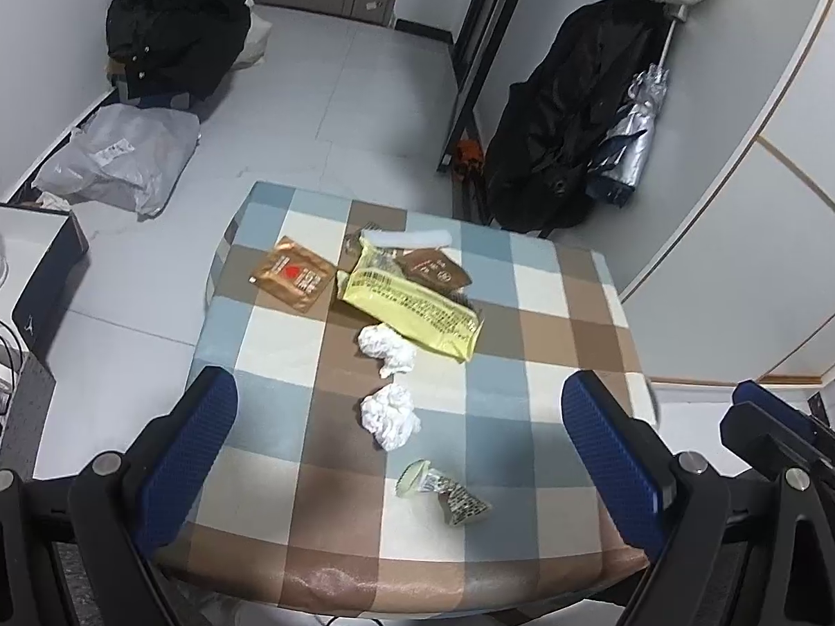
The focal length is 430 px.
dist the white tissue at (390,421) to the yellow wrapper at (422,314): 9.6 cm.
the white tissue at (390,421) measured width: 3.8 cm.
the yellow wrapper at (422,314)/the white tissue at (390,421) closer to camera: The white tissue.
